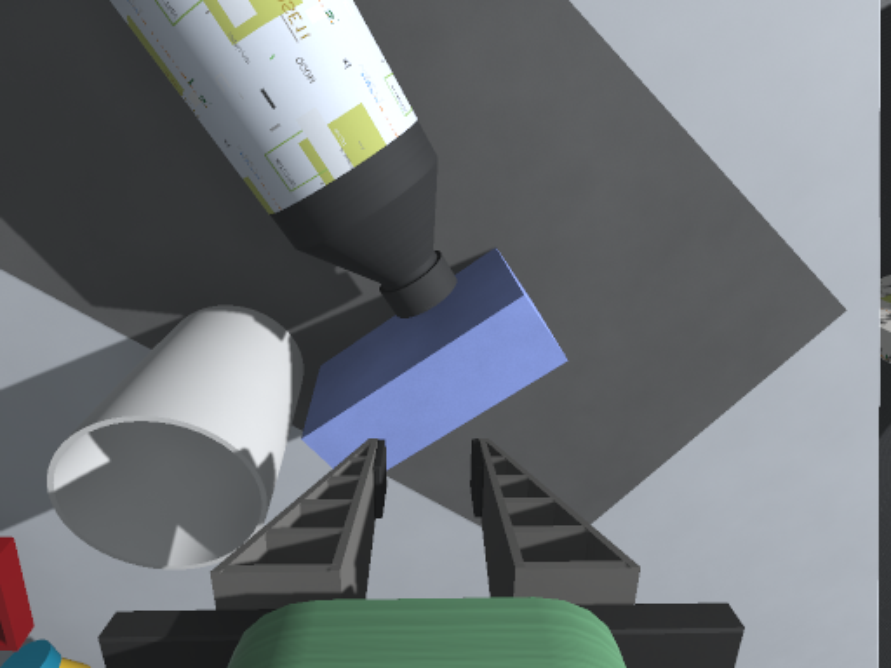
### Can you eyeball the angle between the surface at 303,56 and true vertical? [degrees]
67

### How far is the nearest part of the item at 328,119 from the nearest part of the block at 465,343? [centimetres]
1.0

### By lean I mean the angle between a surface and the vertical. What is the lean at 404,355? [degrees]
0

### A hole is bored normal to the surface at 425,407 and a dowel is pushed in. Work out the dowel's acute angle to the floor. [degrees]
90

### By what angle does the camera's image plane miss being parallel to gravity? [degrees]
63

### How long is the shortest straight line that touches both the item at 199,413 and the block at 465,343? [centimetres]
0.7

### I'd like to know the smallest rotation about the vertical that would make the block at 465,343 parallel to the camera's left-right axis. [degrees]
34

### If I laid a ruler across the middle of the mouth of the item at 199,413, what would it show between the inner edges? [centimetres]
6.8

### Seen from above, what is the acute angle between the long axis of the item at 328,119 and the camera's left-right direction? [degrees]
61

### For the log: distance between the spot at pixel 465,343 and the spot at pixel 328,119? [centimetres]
9.2

